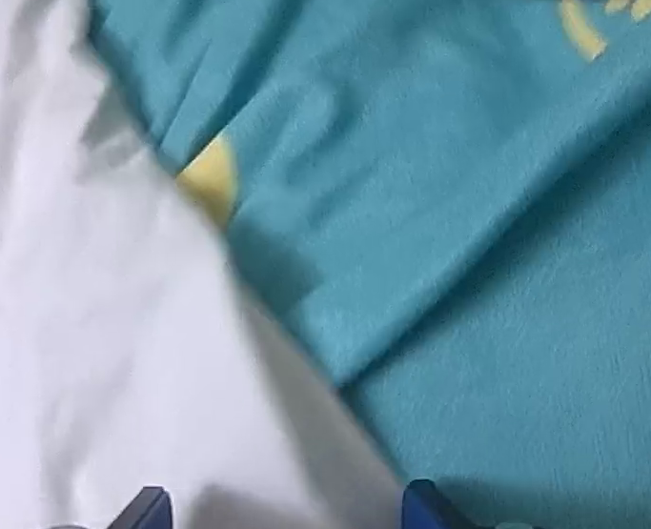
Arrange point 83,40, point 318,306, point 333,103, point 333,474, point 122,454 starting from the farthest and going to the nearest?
1. point 83,40
2. point 333,103
3. point 318,306
4. point 122,454
5. point 333,474

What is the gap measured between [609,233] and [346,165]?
0.273ft

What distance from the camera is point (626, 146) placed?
0.175 metres

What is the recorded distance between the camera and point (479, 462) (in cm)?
16.7

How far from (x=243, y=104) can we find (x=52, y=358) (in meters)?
0.111

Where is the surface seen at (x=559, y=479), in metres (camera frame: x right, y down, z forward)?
(0.056, 0.050, 0.156)

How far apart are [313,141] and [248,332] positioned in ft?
0.244

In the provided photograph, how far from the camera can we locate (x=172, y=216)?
0.202m

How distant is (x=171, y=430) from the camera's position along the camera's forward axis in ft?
0.567

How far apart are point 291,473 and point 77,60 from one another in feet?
0.654

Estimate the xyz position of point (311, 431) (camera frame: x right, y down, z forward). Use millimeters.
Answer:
(-3, 39, 163)

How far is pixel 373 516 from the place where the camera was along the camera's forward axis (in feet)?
0.504

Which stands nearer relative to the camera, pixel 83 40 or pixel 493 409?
pixel 493 409

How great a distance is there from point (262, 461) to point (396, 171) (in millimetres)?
97

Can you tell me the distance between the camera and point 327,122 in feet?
0.730

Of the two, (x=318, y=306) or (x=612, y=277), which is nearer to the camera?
(x=612, y=277)

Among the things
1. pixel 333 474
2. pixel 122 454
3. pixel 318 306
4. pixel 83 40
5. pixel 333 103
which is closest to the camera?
pixel 333 474

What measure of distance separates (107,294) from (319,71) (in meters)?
0.101

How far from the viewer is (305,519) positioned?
14.9 cm

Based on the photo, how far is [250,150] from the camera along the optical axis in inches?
9.00

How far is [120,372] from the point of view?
186mm

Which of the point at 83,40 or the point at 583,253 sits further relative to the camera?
the point at 83,40

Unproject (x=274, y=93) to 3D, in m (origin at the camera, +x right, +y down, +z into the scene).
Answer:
(-0.016, -0.057, 0.232)
